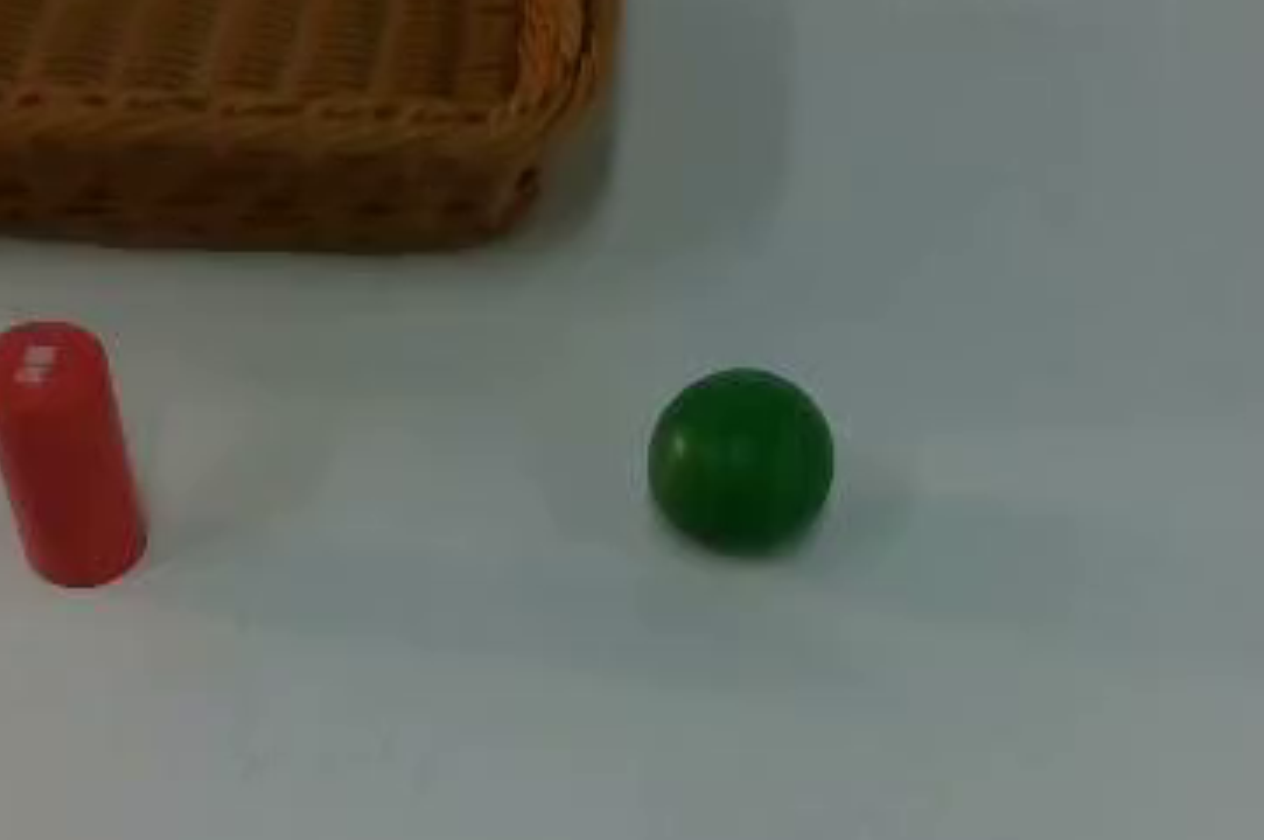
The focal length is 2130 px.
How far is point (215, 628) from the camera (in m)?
0.502
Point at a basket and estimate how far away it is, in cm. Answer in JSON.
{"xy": [64, 173], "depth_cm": 56.1}
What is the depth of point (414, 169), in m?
0.553
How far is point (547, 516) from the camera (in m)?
0.524
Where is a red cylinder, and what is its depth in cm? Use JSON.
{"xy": [64, 453], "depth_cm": 47.7}
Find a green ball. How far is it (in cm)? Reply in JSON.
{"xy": [737, 460], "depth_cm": 49.2}
